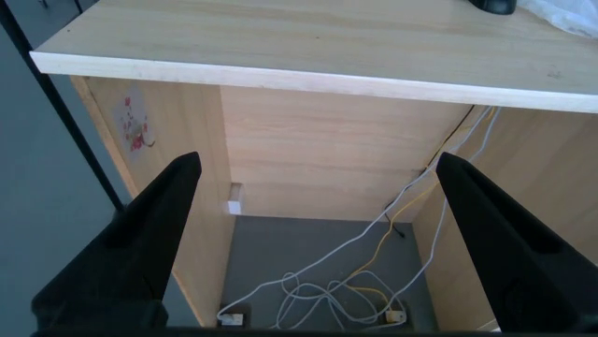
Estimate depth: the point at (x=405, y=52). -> 28.1cm.
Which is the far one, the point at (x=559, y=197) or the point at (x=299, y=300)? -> The point at (x=299, y=300).
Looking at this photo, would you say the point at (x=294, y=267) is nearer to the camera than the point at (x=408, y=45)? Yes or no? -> No.
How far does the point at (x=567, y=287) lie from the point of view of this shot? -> 7.2cm.
